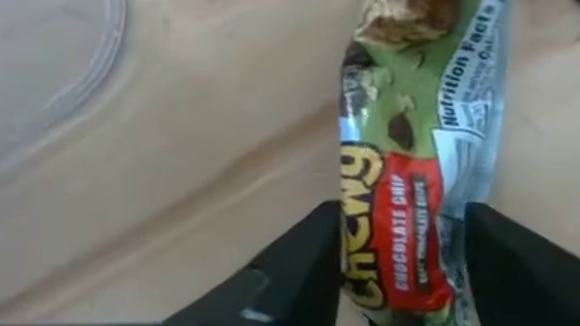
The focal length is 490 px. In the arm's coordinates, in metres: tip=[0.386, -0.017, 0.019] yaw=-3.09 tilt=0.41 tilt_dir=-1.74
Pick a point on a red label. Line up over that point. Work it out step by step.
Red label: at (404, 269)
Where the gripper would land: (404, 222)
Gap right in the image: about -0.003 m
Gap up in the image: about -0.007 m
Image right, in the arm's axes = (cos(yaw), sin(yaw)) = (cos(-3.09), sin(-3.09)) = (-0.999, -0.052)
Image up, in the arm's axes = (-sin(yaw), cos(yaw)) = (0.052, -0.999)
Move = gap right * image right + gap up * image up = -0.003 * (-0.999, -0.052) + (-0.007) * (0.052, -0.999) = (0.003, 0.007) m
Goal = tip + move = (0.386, -0.017) + (0.003, 0.007) = (0.389, -0.010) m
Distance to move = sqrt(0.003^2 + 0.007^2) = 0.008 m
Lined up to begin with (within 0.02 m)? 0.008 < 0.02, so yes
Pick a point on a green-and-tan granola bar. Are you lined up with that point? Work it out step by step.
Green-and-tan granola bar: at (423, 119)
Where the gripper would land: (404, 222)
Gap right in the image: about 0.001 m
Gap up in the image: about 0.022 m
Image right, in the arm's axes = (cos(yaw), sin(yaw)) = (cos(-3.09), sin(-3.09)) = (-0.999, -0.052)
Image up, in the arm's axes = (-sin(yaw), cos(yaw)) = (0.052, -0.999)
Move = gap right * image right + gap up * image up = 0.001 * (-0.999, -0.052) + 0.022 * (0.052, -0.999) = (0.000, -0.022) m
Goal = tip + move = (0.386, -0.017) + (0.000, -0.022) = (0.386, -0.039) m
Distance to move = sqrt(0.000^2 + (-0.022)^2) = 0.022 m
Lined up (within 0.02 m)? 0.022 >= 0.02, so no
